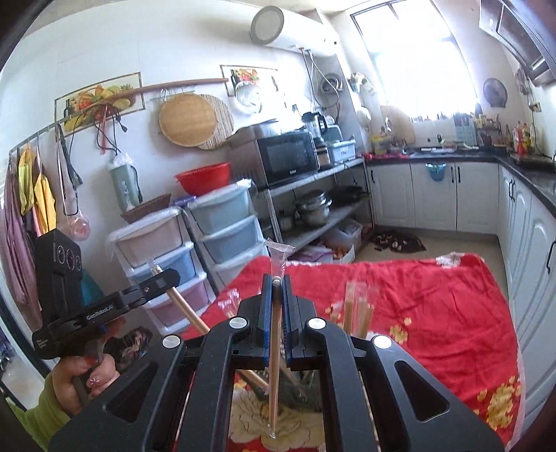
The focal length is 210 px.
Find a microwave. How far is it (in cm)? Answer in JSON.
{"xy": [273, 162], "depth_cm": 110.3}
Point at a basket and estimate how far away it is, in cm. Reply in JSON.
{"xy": [159, 203], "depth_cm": 83.4}
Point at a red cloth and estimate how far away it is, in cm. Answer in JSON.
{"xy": [416, 308], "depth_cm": 36.5}
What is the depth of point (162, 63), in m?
0.921
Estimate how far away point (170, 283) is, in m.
0.188
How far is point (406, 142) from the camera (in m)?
1.784
